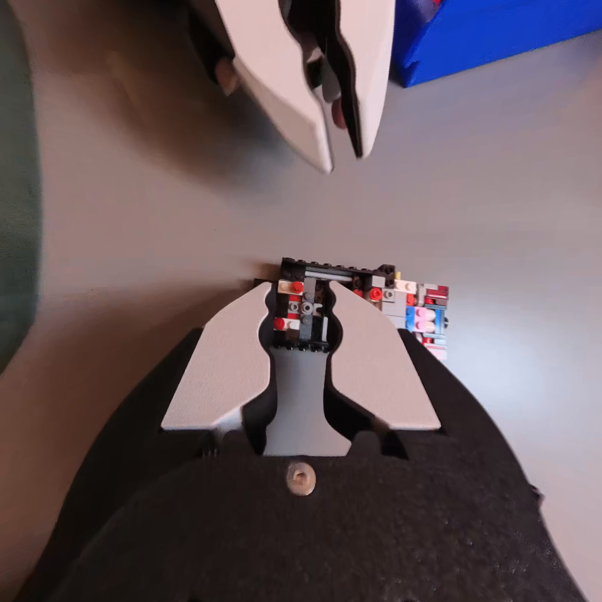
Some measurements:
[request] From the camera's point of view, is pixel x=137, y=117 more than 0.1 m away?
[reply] Yes
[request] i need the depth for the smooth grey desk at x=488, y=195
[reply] Roughly 0.201 m
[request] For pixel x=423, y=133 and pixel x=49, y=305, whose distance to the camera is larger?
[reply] Pixel x=423, y=133
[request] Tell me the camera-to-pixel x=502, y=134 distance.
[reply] Roughly 0.210 m
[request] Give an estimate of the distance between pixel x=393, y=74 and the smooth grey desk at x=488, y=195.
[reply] Roughly 0.125 m
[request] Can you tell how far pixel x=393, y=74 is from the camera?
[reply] Roughly 0.207 m
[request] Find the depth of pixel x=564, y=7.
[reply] Roughly 0.183 m
